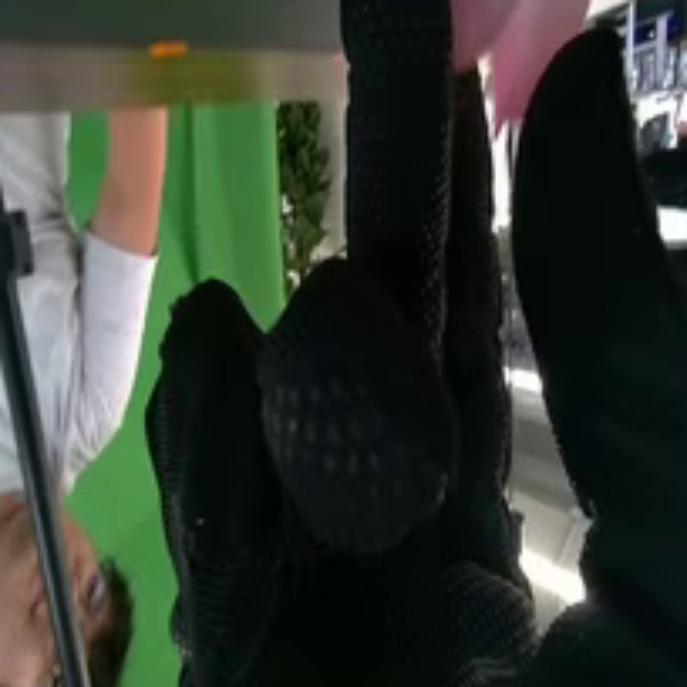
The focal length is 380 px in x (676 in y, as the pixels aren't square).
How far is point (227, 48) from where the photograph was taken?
272 mm

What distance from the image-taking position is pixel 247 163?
1.31 metres

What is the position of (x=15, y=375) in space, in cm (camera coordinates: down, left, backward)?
(1.5, 27.0, -30.5)

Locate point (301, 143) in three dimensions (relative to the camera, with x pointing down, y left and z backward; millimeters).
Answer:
(-697, 261, -2333)

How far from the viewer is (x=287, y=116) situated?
2290mm

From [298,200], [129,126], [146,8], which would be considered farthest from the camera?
[298,200]

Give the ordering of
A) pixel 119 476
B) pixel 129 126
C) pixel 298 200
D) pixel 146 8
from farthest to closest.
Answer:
pixel 298 200 > pixel 119 476 > pixel 129 126 > pixel 146 8

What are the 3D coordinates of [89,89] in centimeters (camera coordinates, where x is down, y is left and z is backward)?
(-10.8, 19.2, -27.9)

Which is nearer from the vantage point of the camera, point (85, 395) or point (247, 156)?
point (85, 395)

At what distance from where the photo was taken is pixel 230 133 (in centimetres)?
126.2

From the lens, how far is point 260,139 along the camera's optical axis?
1324 mm

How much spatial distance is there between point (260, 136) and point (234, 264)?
10.63 inches

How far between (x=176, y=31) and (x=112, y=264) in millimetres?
474

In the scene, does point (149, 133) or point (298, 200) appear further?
point (298, 200)

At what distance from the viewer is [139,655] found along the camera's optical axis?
129.7cm

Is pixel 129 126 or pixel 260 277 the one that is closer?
pixel 129 126

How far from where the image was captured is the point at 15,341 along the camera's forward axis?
304 millimetres

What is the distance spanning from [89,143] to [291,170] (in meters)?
1.51

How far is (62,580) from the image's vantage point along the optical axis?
334 millimetres

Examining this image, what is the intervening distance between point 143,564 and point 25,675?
0.71 meters

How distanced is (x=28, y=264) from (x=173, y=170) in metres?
0.95

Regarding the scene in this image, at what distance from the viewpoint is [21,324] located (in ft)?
1.02

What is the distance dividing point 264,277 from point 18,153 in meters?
0.88
